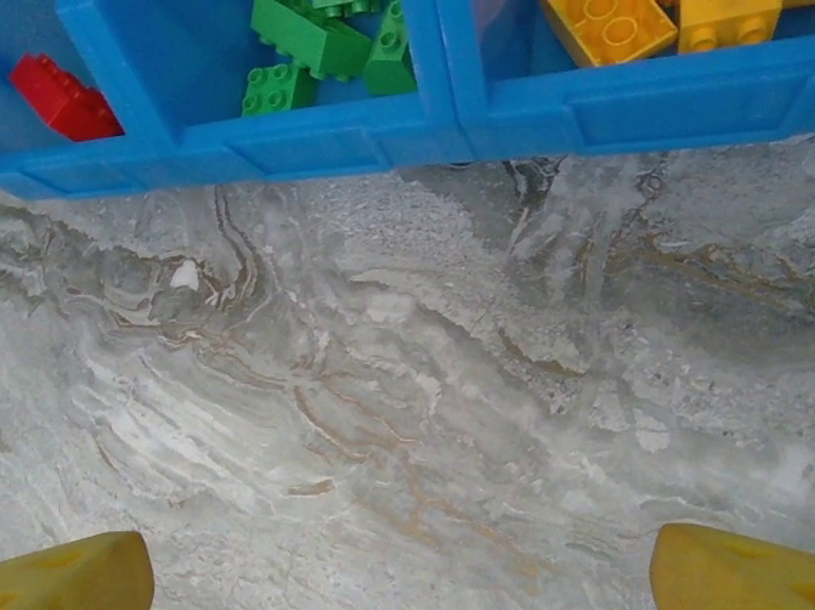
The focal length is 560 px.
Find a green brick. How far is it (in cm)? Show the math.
Position in the image: (284, 86)
Opposite edges: (246, 92), (317, 84)
Apparent size = sqrt((317 - 246)**2 + (92 - 84)**2) = 71 px
Actual size ~ 3.9 cm
Depth = focal length * actual size / apparent size = 560 * 3.9 / 71 = 30.8 cm
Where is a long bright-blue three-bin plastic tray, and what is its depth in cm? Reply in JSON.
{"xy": [503, 93], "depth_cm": 20.5}
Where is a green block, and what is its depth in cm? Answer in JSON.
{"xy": [322, 43], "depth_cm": 27.3}
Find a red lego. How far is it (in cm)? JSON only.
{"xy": [73, 110], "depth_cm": 30.1}
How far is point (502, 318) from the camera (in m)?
0.244
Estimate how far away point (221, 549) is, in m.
0.272
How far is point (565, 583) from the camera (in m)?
0.210
